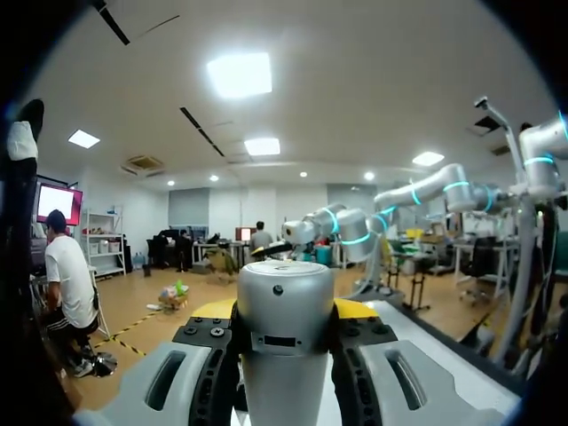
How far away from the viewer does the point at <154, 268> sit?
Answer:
About 13.9 feet.
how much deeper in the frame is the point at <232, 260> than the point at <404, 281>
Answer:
Just about 2.3 feet.
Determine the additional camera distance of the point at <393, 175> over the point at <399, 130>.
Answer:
The point at <393, 175> is farther by 6.7 feet.
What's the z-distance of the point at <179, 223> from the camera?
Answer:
It's about 16.4 feet away.
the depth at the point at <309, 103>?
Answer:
I'd estimate 6.7 feet.
